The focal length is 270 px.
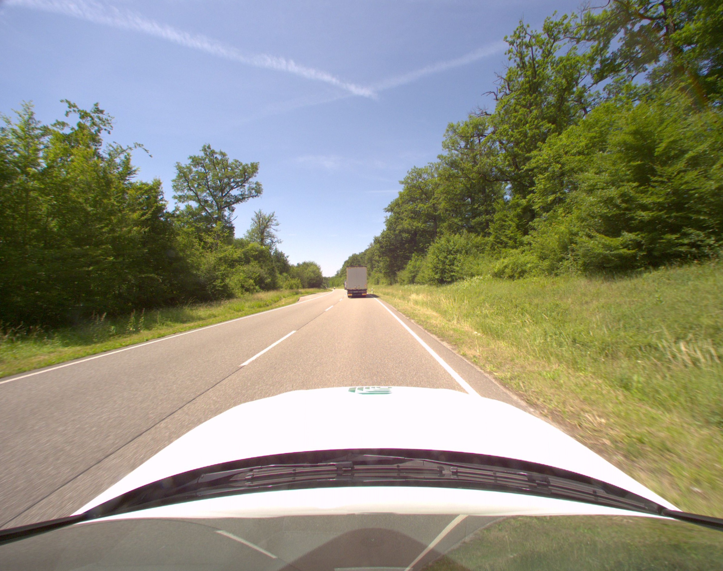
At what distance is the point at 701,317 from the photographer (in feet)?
16.3

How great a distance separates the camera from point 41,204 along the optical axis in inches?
427

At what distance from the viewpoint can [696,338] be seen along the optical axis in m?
4.68

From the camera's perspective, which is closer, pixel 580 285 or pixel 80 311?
pixel 580 285

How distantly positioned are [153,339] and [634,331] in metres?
12.9

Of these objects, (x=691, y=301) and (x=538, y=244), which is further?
(x=538, y=244)

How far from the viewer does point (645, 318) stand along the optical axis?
6.07 m

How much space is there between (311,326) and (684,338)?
31.7ft

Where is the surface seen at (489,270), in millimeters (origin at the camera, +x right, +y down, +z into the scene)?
(8995, -994, 19752)

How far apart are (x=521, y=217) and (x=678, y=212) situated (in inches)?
706

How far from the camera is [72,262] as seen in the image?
38.3 ft

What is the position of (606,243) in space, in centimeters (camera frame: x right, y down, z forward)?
(814, -134, 917)

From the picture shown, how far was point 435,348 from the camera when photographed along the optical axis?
21.2 feet

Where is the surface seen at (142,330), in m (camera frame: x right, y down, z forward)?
(-9.03, 1.87, 10.89)

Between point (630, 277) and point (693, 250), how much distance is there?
158 cm

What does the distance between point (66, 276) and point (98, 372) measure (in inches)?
348

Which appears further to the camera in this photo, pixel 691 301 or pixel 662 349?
pixel 691 301

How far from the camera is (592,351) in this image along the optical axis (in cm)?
551

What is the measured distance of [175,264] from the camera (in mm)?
19427

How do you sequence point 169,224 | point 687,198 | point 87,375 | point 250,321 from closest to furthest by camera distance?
point 87,375, point 687,198, point 250,321, point 169,224

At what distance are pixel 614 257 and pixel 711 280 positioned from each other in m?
4.03

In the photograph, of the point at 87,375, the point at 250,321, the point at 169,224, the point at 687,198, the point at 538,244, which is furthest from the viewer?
the point at 169,224

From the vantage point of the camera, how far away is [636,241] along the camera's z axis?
9297mm
